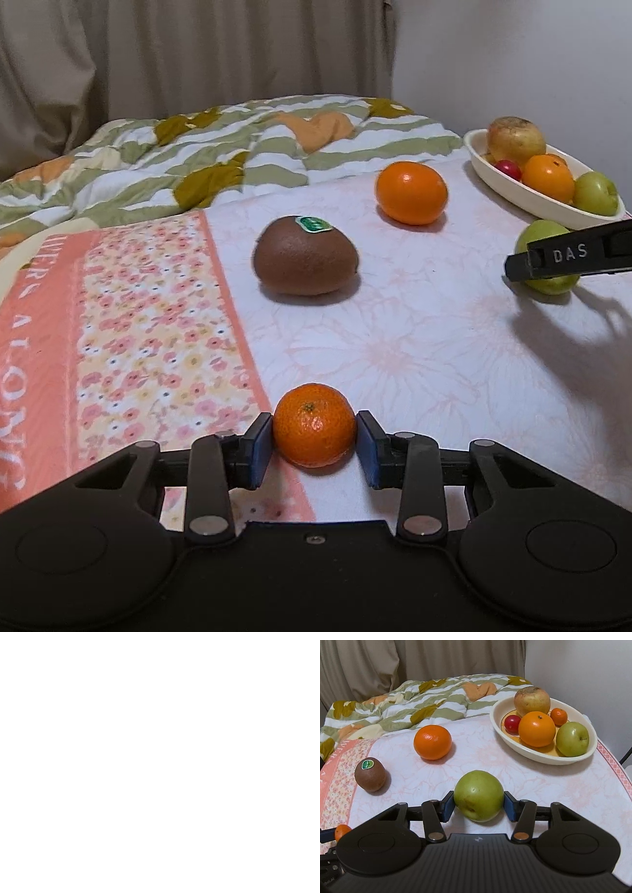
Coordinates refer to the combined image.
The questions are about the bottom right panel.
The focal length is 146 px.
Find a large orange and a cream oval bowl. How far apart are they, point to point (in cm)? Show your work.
Large orange: at (433, 742), depth ≈ 19.6 cm
Cream oval bowl: at (516, 746), depth ≈ 18.2 cm
Difference in the image plane ≈ 11.2 cm
Depth difference = 19.6 - 18.2 = 1.4 cm
Distance = sqrt(difference in the image plane^2 + depth difference^2) = sqrt(11.2^2 + 1.4^2) = 11.3 cm
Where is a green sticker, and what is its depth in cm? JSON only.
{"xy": [368, 764], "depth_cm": 16.8}
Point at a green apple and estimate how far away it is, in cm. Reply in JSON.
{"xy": [478, 794], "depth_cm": 11.4}
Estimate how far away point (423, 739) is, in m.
0.196
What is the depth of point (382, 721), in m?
0.657
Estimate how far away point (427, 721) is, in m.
0.551
